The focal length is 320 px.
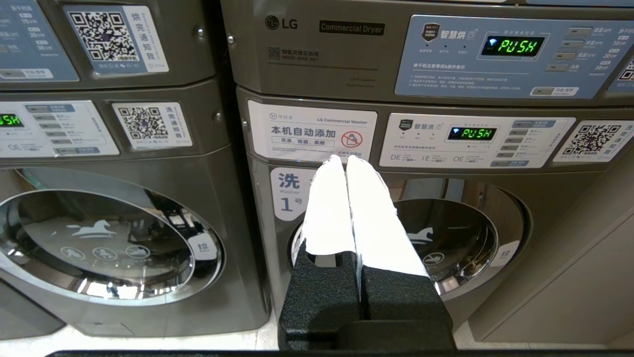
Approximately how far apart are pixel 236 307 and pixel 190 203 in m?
0.501

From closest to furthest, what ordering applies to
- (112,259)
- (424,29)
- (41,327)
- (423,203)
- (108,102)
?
(424,29)
(108,102)
(423,203)
(112,259)
(41,327)

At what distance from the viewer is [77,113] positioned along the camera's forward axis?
471 millimetres

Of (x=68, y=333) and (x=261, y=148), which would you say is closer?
(x=261, y=148)

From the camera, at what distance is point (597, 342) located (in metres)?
1.127

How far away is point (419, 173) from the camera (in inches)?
21.28

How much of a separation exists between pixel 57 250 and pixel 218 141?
20.77 inches

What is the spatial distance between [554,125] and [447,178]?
0.172 meters

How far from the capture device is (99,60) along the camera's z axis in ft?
1.386

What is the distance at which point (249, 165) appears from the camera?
1.920 ft

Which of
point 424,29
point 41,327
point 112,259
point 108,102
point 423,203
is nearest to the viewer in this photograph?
point 424,29

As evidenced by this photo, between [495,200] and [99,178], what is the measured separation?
2.407 feet

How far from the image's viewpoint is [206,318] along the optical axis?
1.025 m

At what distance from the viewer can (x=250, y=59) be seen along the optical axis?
0.421 meters

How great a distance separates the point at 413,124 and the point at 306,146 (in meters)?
0.164

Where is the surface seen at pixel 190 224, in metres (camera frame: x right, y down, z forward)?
(-0.272, 0.099, 0.689)

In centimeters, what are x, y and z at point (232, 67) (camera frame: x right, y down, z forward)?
(-11.9, -15.3, 44.9)

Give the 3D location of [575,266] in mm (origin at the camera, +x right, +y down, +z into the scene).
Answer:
(632, 218, 789)

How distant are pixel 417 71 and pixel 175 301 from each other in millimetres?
868

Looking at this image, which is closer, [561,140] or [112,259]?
[561,140]

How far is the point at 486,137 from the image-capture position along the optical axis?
0.489m

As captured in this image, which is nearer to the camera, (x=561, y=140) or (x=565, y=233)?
(x=561, y=140)

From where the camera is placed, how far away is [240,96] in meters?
0.477
